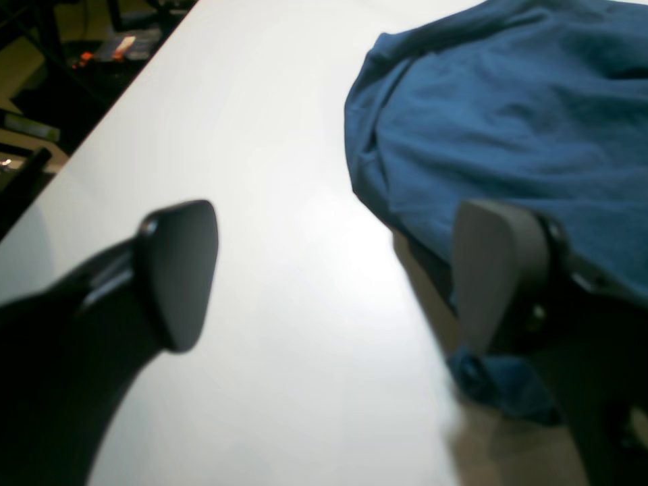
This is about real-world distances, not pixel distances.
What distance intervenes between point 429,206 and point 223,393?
0.551 feet

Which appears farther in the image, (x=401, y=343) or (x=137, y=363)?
(x=401, y=343)

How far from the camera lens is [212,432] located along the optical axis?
0.672 ft

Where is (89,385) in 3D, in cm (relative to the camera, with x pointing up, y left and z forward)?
(-2.5, 4.0, 6.4)

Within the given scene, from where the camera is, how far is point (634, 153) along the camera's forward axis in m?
0.230

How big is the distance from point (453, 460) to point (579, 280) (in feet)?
0.483

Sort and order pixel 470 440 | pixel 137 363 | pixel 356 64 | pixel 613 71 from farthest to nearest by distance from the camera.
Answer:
1. pixel 356 64
2. pixel 613 71
3. pixel 470 440
4. pixel 137 363

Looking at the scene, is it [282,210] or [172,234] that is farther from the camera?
[282,210]

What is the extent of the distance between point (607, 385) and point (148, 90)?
478 mm

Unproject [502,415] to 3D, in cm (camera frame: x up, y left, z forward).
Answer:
(-8.6, -8.9, 17.7)

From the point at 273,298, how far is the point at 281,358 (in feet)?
0.136

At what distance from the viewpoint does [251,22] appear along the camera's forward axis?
45.8 cm

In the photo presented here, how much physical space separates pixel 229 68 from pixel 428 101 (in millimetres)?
232

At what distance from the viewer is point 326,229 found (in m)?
0.264

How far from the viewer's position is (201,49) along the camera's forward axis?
0.448 m

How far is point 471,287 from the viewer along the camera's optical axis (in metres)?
0.086

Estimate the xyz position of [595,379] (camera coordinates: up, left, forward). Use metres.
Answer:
(-0.024, -0.047, 0.061)

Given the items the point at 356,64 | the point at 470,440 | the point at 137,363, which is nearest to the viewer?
the point at 137,363

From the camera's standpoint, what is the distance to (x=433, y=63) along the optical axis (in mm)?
326

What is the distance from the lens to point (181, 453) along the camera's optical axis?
0.203 m

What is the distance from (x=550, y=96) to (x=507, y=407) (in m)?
0.226

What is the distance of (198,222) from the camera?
0.294 ft

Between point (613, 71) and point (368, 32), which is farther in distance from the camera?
point (368, 32)
